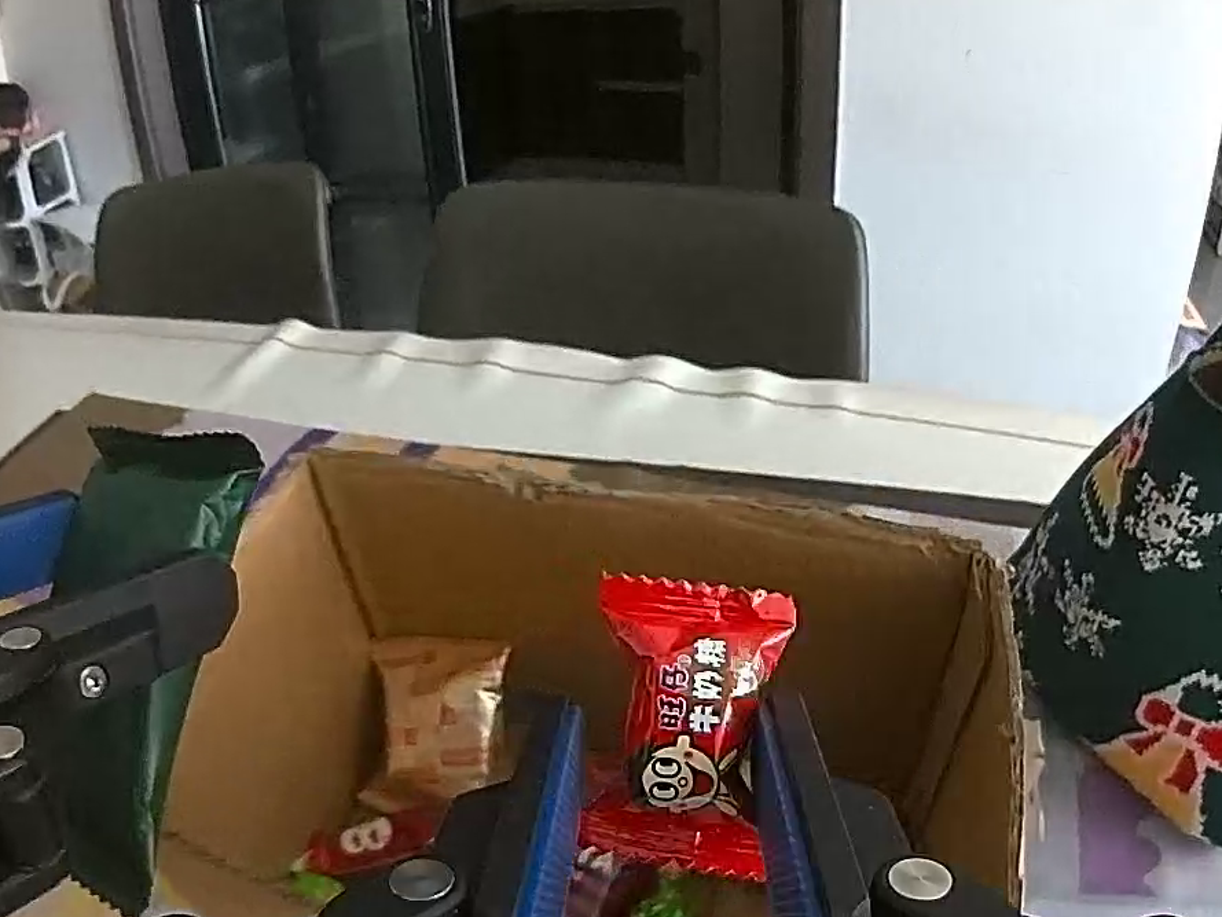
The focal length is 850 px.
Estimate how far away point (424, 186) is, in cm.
159.6
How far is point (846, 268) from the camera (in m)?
0.610
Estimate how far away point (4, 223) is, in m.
1.560
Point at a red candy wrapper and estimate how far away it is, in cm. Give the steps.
Location: (704, 645)
Edge pixels: (673, 810), (700, 585)
Span in pixels = sqrt((700 - 673)^2 + (810 - 585)^2) = 227 px
True span: about 3.3 cm
Depth = focal length * true span / span in pixels = 850 * 3.3 / 227 = 12.4 cm
